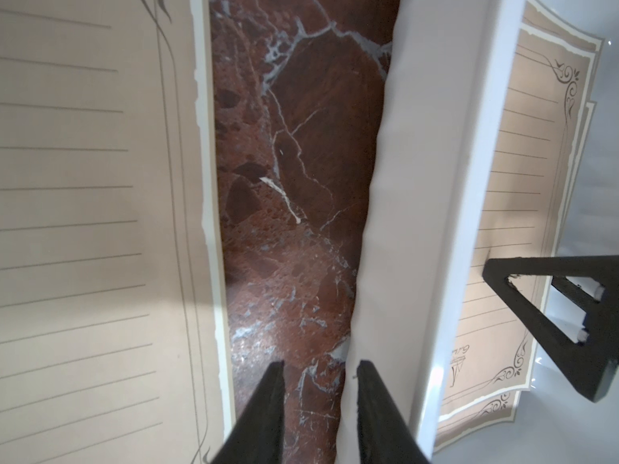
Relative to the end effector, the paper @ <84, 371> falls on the left.
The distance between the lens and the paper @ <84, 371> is 10 cm.
